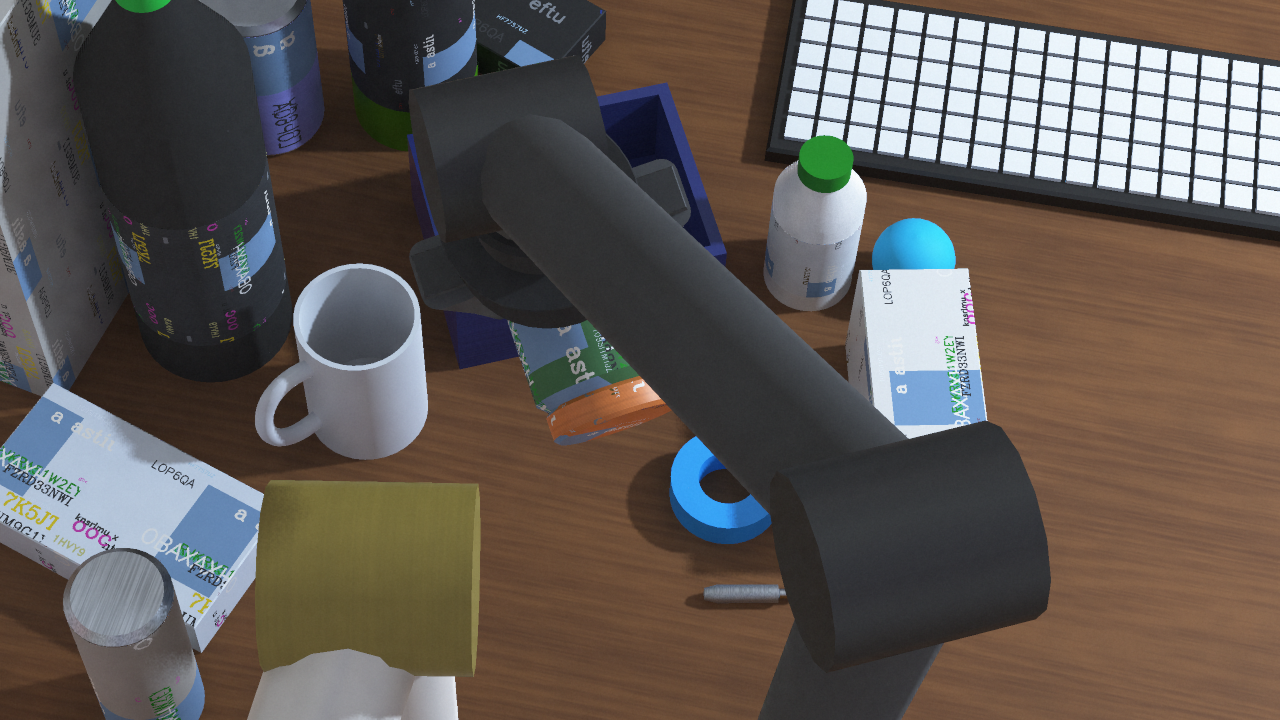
The mug at (x=354, y=334) vs the can at (x=133, y=637): how much deeper into the scene is the first?
About 0.7 feet

The plug at (x=744, y=593) vs point (x=819, y=625): how much deeper into the scene is the first?
About 2.2 feet

Point (x=1043, y=632) vs point (x=1044, y=537): how much deeper into the scene is the first?
About 2.3 feet

Point (x=1209, y=650) vs point (x=772, y=459): how much deeper into the scene is the first?
About 2.1 feet

